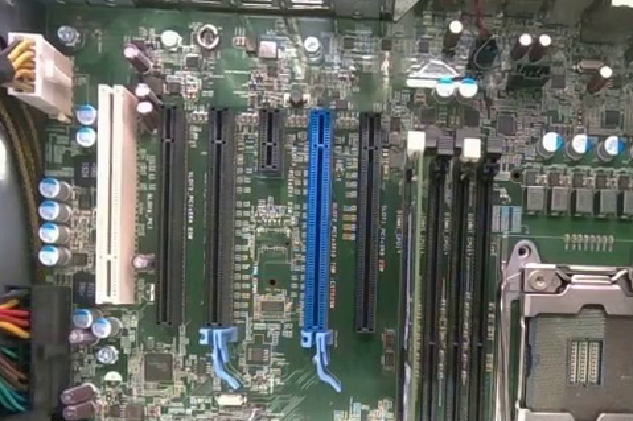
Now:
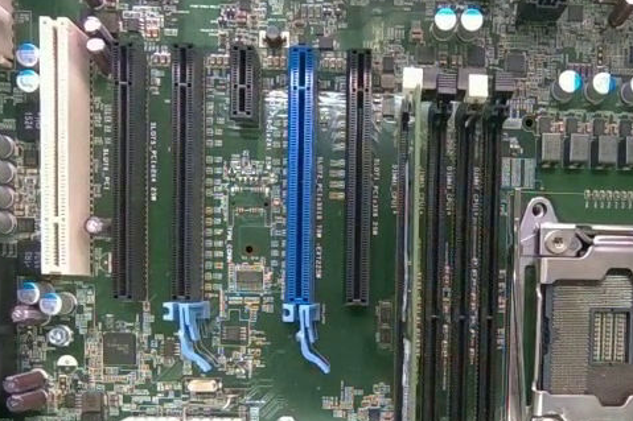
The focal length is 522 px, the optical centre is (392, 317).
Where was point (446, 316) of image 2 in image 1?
[442, 342]
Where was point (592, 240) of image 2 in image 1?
[570, 279]
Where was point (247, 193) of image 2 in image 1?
[271, 233]
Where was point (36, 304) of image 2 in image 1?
[89, 328]
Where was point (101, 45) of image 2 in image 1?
[149, 108]
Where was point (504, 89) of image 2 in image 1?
[494, 151]
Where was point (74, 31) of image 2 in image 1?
[127, 95]
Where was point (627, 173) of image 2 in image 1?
[601, 220]
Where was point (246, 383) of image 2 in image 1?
[268, 398]
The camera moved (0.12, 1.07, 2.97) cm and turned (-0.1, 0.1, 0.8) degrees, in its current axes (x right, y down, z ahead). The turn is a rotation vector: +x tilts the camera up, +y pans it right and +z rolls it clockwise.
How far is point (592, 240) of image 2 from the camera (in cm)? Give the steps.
Same point in image 1: (570, 279)
Lens distortion: small
With the camera's turn undone = (570, 279) rotated by (0.1, -0.1, -0.8) degrees = (568, 276)
Disparity in y = 276 − 240 = 36 px
Pixels from centre = 276 − 317 = -41 px
Depth = (focal length × move down − pixels from centre × move ahead) / disparity = (522 × 1.07 − (-41) × 2.97) / 36 = (558.54 − (-121.77)) / 36 = 680.31 / 36 = 18.9 cm
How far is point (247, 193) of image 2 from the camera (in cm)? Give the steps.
Same point in image 1: (271, 233)
Lens distortion: small
With the camera's turn undone = (271, 233) rotated by (0.1, -0.1, -0.8) degrees = (269, 234)
Disparity in y = 234 − 193 = 41 px
Pixels from centre = 234 − 317 = -83 px
Depth = (focal length × move down − pixels from centre × move ahead) / disparity = (522 × 1.07 − (-83) × 2.97) / 41 = (558.54 − (-246.51)) / 41 = 805.05 / 41 = 19.6 cm
